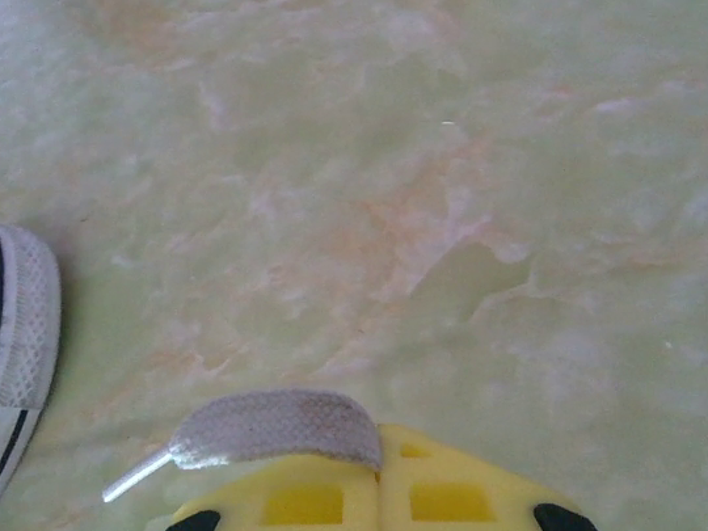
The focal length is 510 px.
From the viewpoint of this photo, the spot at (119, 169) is 28.9 centimeters away.
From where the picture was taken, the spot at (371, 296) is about 21.0 centimeters away.
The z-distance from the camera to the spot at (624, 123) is 20.3 centimeters.
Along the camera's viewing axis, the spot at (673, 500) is 15.2 centimeters out.
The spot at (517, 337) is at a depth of 18.5 centimeters.
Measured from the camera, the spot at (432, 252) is 20.9 centimeters away.
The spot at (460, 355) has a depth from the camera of 18.9 centimeters.
